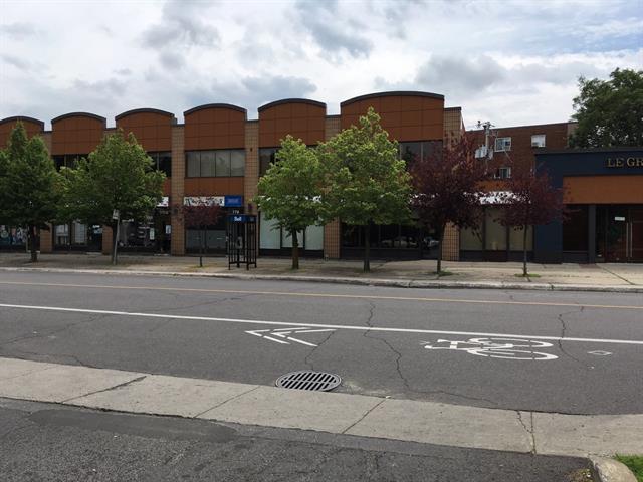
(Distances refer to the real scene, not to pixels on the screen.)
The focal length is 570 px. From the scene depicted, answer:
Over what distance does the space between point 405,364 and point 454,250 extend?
20618 millimetres

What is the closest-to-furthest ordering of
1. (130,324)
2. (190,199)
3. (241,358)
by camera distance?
(241,358), (130,324), (190,199)

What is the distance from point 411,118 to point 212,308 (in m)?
18.6

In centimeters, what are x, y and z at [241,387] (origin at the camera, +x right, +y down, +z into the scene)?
(-94, 172, 668)

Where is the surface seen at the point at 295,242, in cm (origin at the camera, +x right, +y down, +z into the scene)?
(-107, 6, 2358)

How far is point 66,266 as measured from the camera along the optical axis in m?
26.1

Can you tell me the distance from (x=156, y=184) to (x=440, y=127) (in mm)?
14289

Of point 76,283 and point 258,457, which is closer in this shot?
point 258,457

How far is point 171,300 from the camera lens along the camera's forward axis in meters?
13.9

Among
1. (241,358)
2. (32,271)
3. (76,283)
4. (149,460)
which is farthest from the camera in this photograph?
(32,271)

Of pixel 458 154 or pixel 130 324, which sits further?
pixel 458 154

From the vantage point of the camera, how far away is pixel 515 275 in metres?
20.2

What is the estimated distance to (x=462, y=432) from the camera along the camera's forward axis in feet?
16.9

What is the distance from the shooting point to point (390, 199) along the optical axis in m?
20.6

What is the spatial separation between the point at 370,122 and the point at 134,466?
754 inches

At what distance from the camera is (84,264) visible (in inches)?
1069

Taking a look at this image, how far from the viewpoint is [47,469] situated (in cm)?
442

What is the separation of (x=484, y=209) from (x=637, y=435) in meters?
20.4

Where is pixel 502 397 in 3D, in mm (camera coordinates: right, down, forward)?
(1987, 1712, 6211)

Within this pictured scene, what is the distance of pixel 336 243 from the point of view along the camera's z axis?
29.4 meters

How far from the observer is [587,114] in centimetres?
4303

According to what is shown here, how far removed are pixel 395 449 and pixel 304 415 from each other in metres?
1.20

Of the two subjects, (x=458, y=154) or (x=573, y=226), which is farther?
(x=573, y=226)
